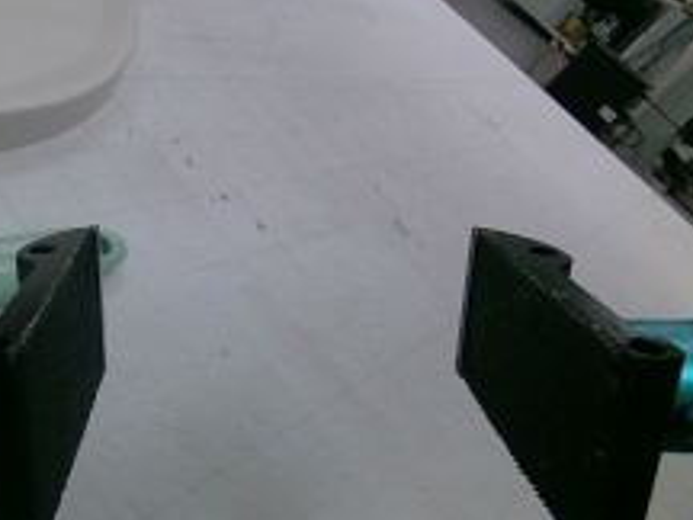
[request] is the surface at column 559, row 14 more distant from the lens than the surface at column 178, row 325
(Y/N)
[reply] Y
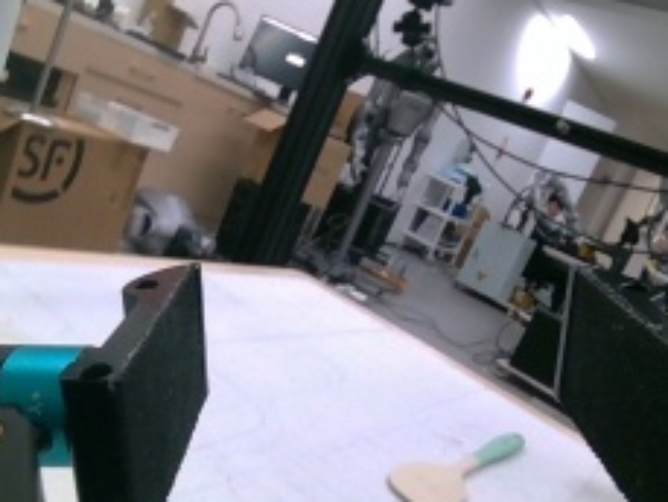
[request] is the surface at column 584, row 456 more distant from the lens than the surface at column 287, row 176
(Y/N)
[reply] N
